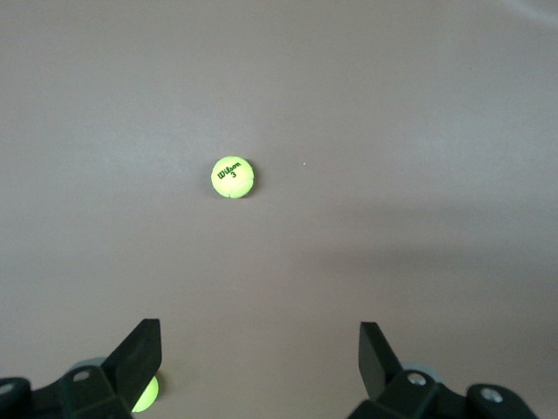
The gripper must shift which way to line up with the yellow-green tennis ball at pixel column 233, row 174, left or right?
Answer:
Left.
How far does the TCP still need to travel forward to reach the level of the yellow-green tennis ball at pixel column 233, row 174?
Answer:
0.374 metres.
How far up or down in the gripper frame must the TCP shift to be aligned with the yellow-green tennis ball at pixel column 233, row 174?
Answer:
Up: 0.091 metres.
